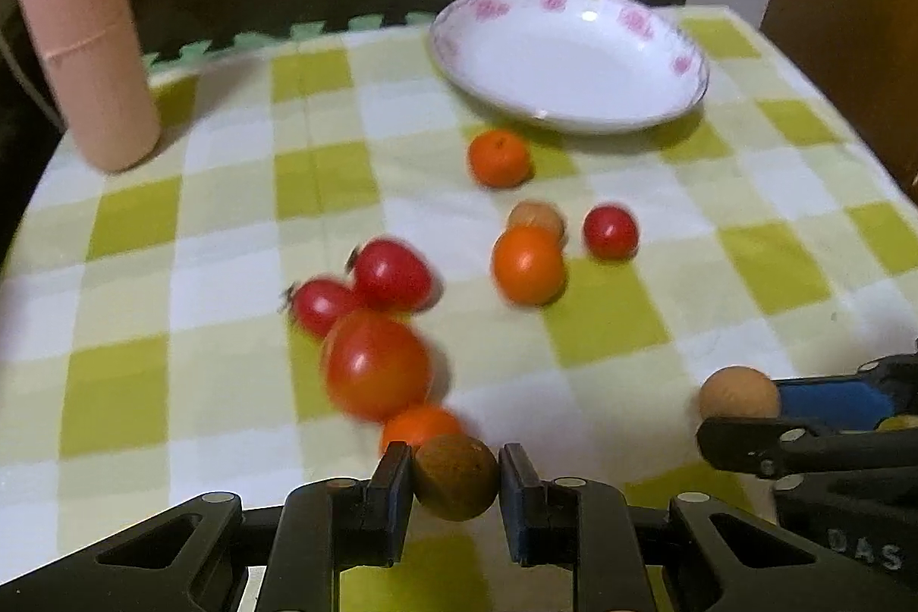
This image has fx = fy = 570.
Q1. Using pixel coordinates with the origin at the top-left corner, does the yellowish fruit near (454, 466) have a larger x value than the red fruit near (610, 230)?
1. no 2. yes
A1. 1

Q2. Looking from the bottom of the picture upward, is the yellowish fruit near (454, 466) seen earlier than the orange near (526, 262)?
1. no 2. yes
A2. 2

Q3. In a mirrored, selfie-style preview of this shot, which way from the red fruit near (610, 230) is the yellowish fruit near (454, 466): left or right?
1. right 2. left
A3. 1

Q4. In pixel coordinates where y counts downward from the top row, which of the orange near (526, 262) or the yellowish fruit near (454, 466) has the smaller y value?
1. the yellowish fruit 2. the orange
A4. 2

